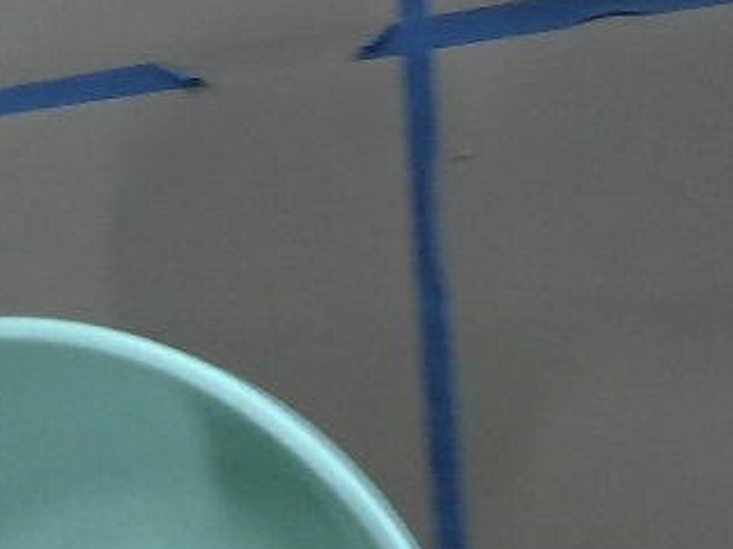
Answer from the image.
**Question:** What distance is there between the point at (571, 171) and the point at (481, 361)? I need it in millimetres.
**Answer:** roughly 59 mm

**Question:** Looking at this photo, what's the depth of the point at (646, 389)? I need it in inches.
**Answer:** Its depth is about 11.2 in.

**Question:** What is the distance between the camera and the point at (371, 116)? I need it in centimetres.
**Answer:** Depth: 31.7 cm.

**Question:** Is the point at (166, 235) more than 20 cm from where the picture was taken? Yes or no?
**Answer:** yes

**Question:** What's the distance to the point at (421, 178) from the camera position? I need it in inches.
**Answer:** 12.2 in, roughly.

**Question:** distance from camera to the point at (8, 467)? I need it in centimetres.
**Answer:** The point at (8, 467) sits about 19.9 cm away.

